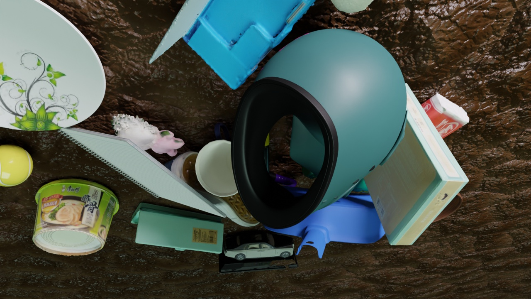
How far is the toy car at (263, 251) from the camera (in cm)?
92.5
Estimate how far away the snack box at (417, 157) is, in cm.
54.7
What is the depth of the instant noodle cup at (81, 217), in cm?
70.9
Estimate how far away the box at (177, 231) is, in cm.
80.3
